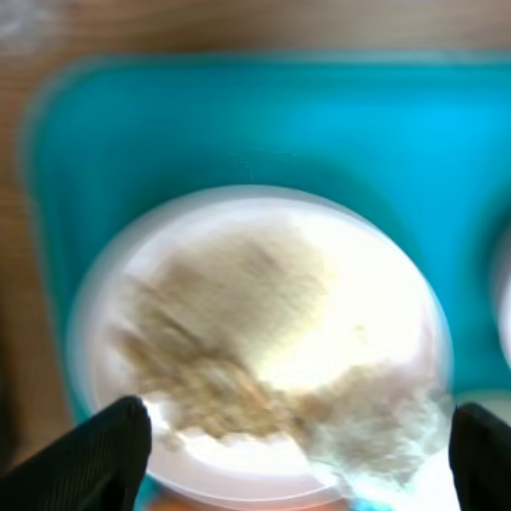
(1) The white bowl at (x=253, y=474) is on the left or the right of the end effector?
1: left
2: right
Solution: 1
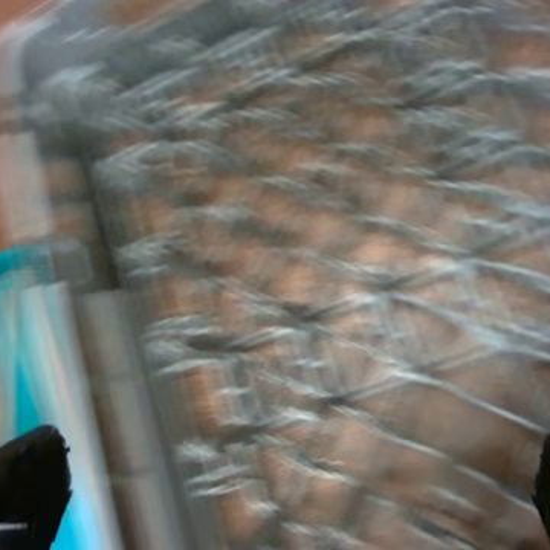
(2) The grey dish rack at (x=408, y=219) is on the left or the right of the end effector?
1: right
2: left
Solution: 1
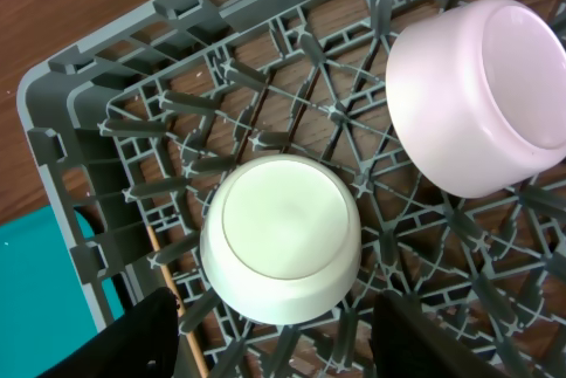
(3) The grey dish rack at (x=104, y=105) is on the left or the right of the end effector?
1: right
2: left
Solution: 2
